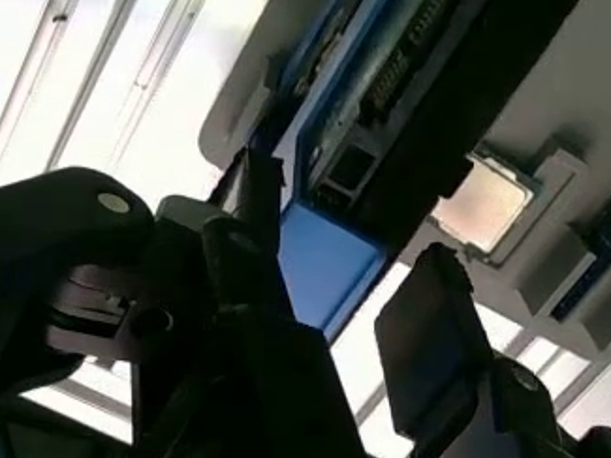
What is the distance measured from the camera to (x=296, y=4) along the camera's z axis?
0.271 m

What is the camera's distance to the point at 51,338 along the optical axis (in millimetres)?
103

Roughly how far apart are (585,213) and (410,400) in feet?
0.653

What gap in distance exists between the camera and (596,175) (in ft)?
0.978

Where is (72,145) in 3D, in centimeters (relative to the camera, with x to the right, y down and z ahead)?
(-9.4, -3.4, 30.2)

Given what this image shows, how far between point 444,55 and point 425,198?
0.087 feet

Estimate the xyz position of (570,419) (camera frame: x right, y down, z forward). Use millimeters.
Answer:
(130, 94, 362)

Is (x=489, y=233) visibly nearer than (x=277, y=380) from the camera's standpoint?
No

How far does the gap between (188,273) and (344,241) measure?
0.039m

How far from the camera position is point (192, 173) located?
306mm

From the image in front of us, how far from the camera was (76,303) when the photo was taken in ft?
0.340

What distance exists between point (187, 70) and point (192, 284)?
19.3cm

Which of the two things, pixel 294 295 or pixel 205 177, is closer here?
pixel 294 295

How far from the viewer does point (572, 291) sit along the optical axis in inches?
11.74

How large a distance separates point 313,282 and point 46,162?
0.196m

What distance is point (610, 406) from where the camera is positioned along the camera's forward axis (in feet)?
1.176

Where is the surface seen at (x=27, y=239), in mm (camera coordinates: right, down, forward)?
(-35, 1, 94)

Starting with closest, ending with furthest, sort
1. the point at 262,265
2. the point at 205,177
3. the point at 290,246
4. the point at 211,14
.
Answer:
the point at 262,265 → the point at 290,246 → the point at 211,14 → the point at 205,177

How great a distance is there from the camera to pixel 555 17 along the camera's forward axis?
12.9cm

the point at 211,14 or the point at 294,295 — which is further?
the point at 211,14

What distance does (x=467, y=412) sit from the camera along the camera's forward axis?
11.9 cm

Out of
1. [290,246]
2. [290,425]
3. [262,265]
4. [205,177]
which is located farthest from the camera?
[205,177]

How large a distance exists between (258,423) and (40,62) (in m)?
0.244
